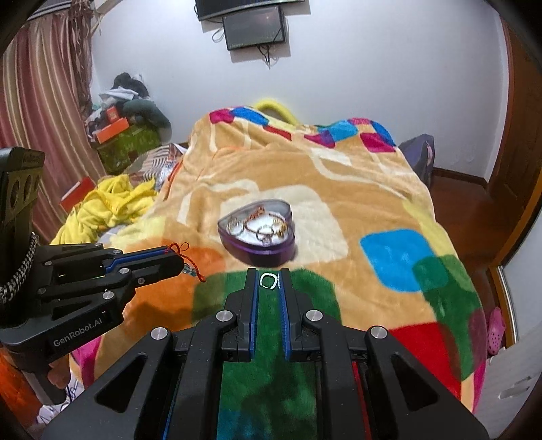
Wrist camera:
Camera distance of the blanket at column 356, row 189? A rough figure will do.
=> around 33 cm
